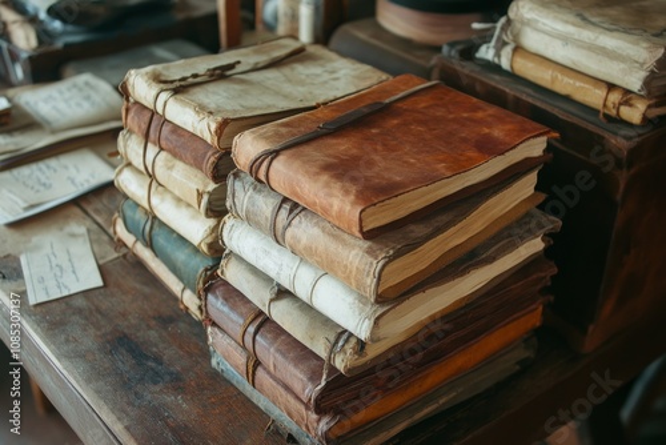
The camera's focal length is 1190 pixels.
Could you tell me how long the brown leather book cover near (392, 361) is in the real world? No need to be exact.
22 centimetres

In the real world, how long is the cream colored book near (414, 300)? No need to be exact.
23 centimetres

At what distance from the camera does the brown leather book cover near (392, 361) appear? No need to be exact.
87 centimetres

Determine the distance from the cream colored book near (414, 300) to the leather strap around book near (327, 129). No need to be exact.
14 centimetres

